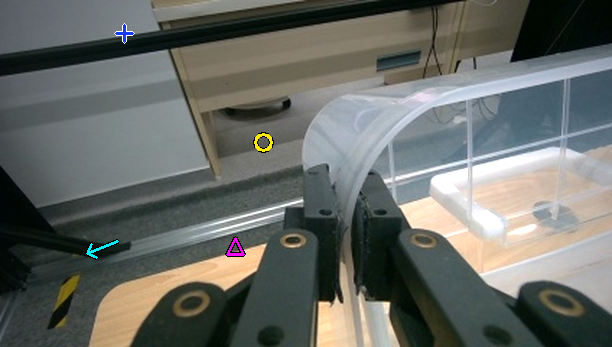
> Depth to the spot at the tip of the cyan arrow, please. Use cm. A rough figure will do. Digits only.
110
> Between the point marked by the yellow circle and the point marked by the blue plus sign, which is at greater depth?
point marked by the yellow circle
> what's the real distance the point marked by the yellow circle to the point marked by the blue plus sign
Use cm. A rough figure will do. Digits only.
78
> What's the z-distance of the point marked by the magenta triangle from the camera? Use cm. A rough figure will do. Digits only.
115
